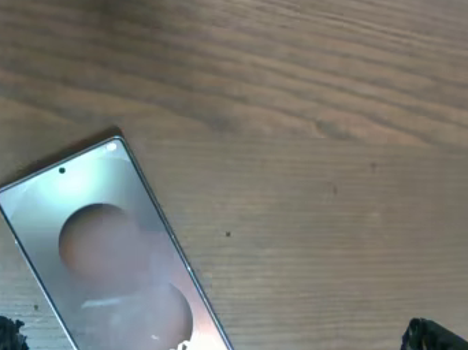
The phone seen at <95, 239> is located 181 millimetres from the end effector's fingertips.
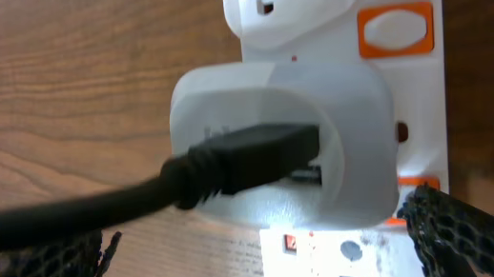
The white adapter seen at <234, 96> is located 40 millimetres from the end effector's fingertips.
